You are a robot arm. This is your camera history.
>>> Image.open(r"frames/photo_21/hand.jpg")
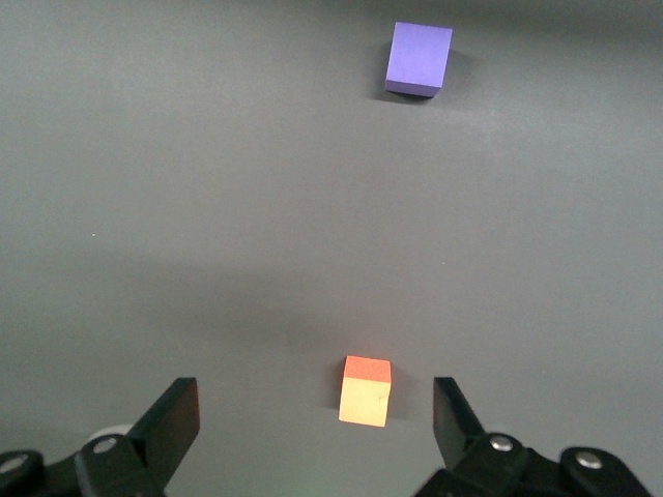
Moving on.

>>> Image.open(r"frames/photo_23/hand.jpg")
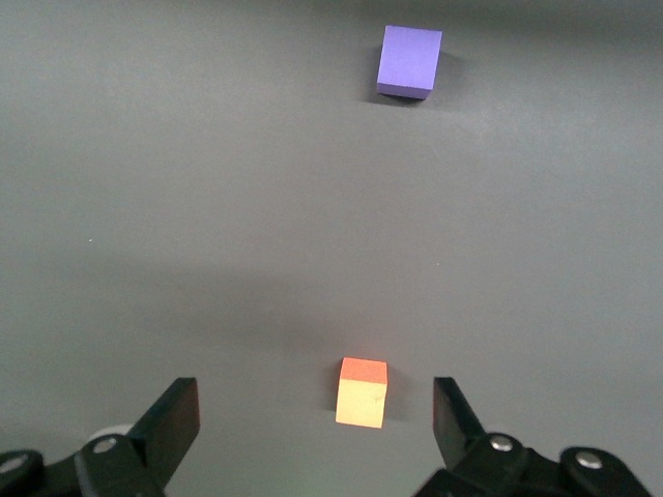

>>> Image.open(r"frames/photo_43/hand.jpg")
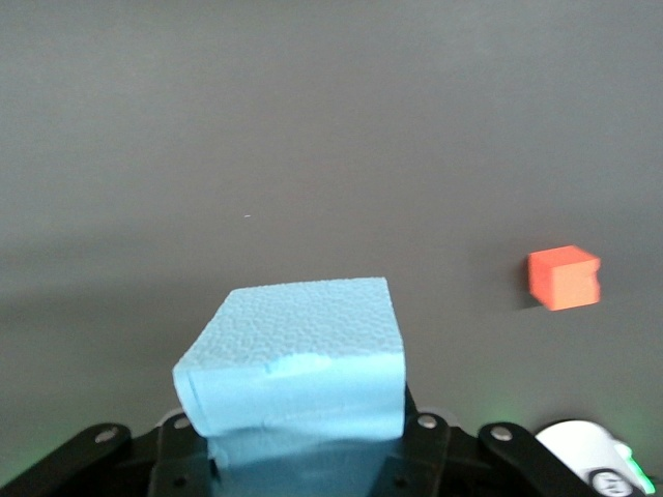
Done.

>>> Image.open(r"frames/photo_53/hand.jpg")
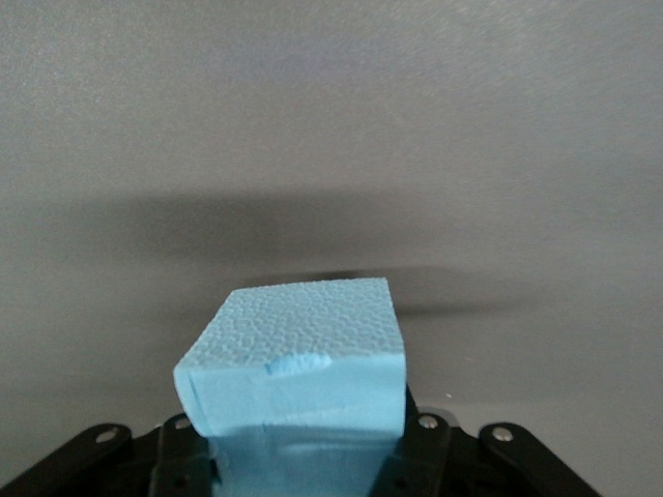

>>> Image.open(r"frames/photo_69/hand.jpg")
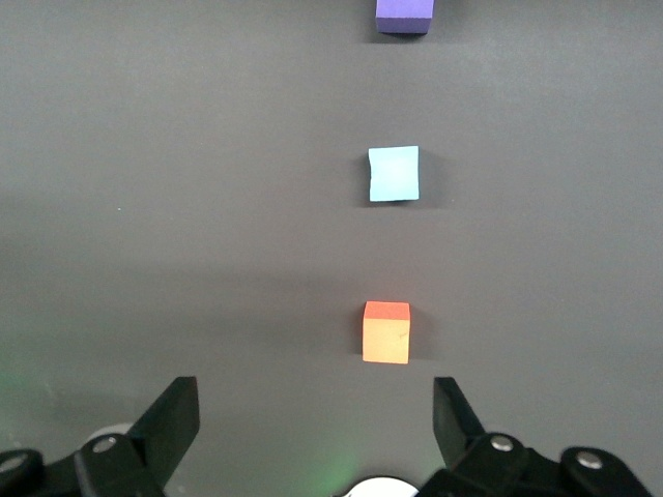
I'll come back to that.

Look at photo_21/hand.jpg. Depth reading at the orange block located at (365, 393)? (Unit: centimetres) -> 50.7 centimeters or so.
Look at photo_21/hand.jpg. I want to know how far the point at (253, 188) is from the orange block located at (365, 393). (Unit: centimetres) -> Just about 30.3 centimeters.
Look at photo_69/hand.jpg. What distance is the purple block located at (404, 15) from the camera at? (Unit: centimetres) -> Close to 43.1 centimeters.
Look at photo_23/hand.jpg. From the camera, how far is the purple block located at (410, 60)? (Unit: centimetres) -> Looks like 43.0 centimeters.
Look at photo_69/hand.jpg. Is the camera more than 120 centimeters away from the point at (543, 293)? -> No.
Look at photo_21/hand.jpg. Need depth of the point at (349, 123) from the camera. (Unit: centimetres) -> I'd say 50.3 centimeters.
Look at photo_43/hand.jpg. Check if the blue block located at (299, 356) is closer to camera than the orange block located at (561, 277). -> Yes.
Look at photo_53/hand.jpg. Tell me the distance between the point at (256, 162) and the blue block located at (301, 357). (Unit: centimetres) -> Roughly 9.9 centimeters in a straight line.
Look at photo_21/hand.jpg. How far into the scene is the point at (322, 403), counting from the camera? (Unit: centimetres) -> I'd estimate 57.9 centimeters.
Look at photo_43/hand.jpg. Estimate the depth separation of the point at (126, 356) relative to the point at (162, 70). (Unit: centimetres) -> By about 11.5 centimeters.
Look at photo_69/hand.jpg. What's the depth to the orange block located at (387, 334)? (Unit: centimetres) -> Looks like 52.3 centimeters.
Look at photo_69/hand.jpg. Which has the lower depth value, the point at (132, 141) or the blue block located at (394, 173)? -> The blue block located at (394, 173) is the nearer one.
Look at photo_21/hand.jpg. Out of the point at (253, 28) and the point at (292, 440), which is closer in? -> Pretty sure it's the point at (253, 28).
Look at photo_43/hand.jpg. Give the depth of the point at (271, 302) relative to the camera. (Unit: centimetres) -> Its depth is about 14.8 centimeters.
